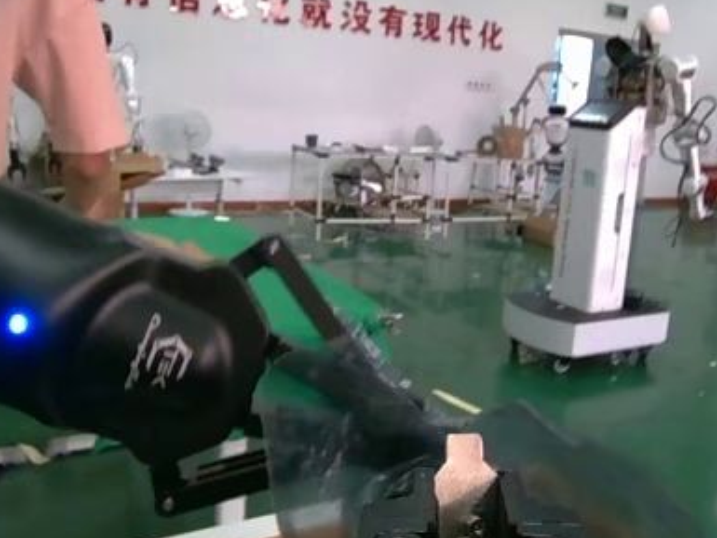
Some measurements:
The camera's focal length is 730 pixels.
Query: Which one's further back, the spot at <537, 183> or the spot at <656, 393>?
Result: the spot at <537, 183>
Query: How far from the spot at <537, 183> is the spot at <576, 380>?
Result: 3.55 m
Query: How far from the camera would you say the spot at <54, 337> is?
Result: 0.25 m
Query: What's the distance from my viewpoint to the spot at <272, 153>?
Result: 6.24 m
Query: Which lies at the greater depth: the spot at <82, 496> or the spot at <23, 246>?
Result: the spot at <82, 496>
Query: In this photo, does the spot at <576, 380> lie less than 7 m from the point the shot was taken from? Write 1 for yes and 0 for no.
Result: 1
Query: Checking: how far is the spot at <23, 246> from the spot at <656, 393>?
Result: 3.20 m
